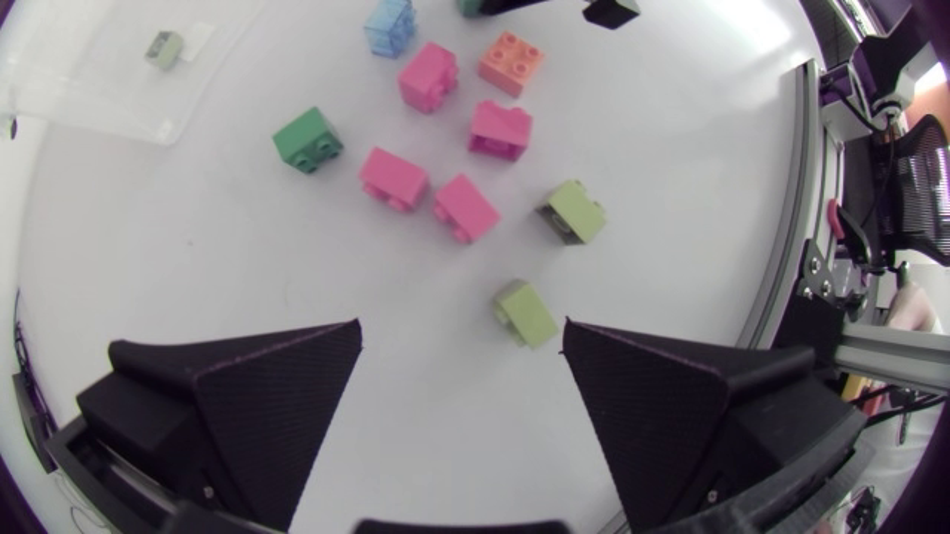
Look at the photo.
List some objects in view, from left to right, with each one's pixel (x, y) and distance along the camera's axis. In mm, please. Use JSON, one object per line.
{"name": "light green toy brick", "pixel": [309, 140], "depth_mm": 165}
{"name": "pink toy brick", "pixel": [386, 177], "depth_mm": 167}
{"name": "translucent blue toy brick", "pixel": [391, 27], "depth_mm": 169}
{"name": "pink toy brick", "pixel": [432, 73], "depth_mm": 170}
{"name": "pink toy brick", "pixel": [460, 205], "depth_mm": 168}
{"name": "pink toy brick", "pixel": [496, 131], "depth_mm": 170}
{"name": "orange toy brick", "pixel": [511, 61], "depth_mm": 183}
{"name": "light green toy brick", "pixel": [518, 307], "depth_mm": 167}
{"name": "light green toy brick", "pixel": [569, 211], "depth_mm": 170}

